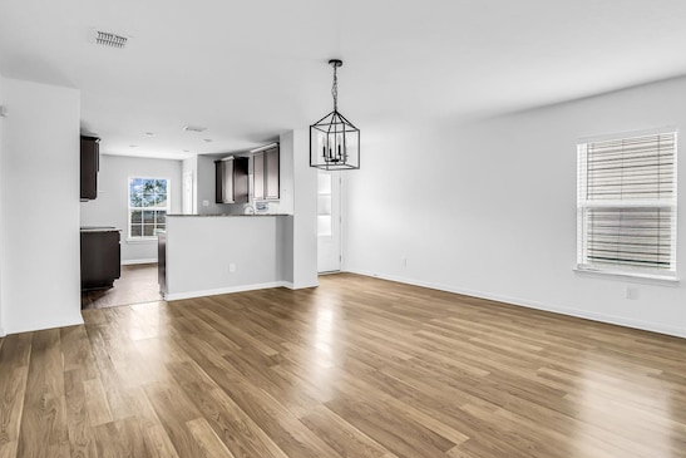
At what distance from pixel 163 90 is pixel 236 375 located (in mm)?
2975

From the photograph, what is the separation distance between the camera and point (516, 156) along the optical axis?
5124mm

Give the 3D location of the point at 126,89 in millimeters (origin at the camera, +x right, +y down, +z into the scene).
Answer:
(-2202, -1421, 4265)

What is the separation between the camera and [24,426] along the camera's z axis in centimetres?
236

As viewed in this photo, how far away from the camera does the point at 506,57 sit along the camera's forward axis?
128 inches

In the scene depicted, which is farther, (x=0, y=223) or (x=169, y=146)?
(x=169, y=146)

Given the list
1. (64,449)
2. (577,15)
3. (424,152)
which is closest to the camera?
(64,449)

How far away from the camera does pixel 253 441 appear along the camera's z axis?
217cm

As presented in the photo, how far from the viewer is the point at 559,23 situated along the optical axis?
8.76ft

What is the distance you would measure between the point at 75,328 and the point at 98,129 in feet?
11.1

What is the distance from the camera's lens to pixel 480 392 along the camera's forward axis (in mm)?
2700

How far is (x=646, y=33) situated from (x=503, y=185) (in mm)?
2623

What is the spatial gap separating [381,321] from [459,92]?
2.56 m

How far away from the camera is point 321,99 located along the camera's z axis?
457 centimetres

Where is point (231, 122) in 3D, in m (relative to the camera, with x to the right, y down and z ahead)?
(-1.54, -1.48, 5.76)

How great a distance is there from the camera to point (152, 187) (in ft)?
31.7

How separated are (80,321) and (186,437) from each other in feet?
9.57

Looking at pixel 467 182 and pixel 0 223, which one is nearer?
pixel 0 223

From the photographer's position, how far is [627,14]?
2534mm

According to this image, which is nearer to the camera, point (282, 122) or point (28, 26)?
point (28, 26)

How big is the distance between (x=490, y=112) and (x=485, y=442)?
13.2ft

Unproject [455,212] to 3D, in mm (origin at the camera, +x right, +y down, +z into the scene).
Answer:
(1642, -240, 5928)

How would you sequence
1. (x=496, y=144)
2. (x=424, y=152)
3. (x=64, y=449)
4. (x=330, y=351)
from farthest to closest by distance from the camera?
1. (x=424, y=152)
2. (x=496, y=144)
3. (x=330, y=351)
4. (x=64, y=449)
